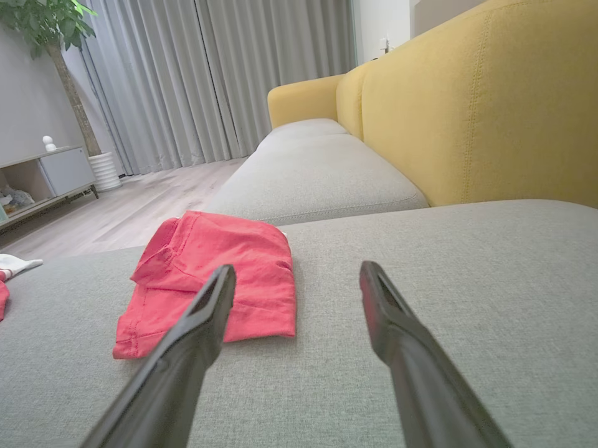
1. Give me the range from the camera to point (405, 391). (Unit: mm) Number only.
68
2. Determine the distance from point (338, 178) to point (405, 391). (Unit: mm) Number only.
719
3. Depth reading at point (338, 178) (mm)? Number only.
768
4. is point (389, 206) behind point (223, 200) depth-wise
No.
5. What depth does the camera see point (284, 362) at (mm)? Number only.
230
